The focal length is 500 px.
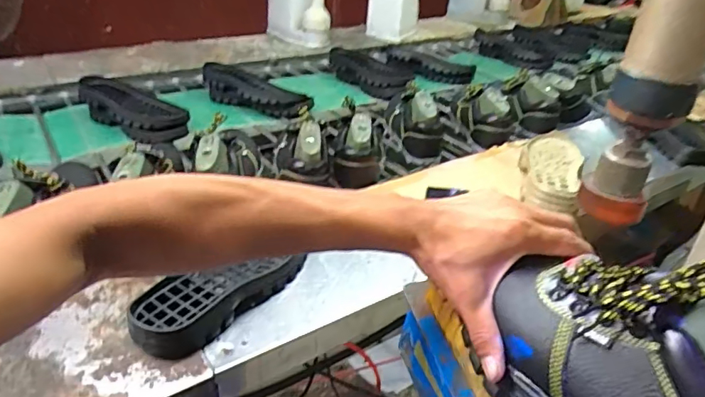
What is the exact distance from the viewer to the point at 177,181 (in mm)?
363

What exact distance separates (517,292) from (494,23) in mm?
2358

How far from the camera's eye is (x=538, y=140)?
3.512 ft

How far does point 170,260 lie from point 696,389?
343mm

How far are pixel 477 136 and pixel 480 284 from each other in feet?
2.776

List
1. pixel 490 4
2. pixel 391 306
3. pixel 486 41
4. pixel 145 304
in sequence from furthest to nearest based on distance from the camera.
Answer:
pixel 490 4 > pixel 486 41 > pixel 391 306 > pixel 145 304

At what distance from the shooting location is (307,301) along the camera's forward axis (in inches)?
25.07

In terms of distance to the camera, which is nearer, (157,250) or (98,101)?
(157,250)

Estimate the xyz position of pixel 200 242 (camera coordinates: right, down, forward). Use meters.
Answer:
(-0.112, 0.032, 0.368)

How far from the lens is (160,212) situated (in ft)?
1.155

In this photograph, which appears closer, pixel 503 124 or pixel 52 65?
pixel 503 124

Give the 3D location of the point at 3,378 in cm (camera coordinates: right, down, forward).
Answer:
(-34.6, 17.8, 49.7)

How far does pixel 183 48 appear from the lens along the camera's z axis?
1.788m

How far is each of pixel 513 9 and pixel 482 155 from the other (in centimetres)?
183.6

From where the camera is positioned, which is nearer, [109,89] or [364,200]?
[364,200]

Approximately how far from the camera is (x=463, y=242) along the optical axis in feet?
1.260

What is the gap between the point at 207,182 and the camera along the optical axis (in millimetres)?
369

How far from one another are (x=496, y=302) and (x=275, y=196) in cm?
18.4

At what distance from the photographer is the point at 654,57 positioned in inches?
11.64

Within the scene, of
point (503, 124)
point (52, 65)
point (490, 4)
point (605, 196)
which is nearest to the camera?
point (605, 196)

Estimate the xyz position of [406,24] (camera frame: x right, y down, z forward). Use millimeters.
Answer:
(245, -792, 2287)

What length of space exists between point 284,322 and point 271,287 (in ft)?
0.182

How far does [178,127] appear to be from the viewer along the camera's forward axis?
1086 millimetres
